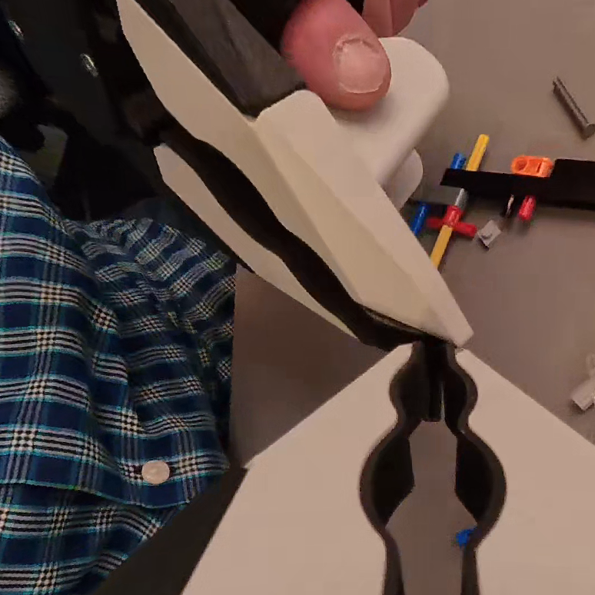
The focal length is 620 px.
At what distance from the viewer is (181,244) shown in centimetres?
41.9

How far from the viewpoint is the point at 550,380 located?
0.685ft

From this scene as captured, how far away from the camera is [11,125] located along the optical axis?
51.9 cm

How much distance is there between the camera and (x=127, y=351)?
1.044 ft

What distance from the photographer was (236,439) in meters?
0.314

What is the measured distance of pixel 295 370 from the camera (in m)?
0.302
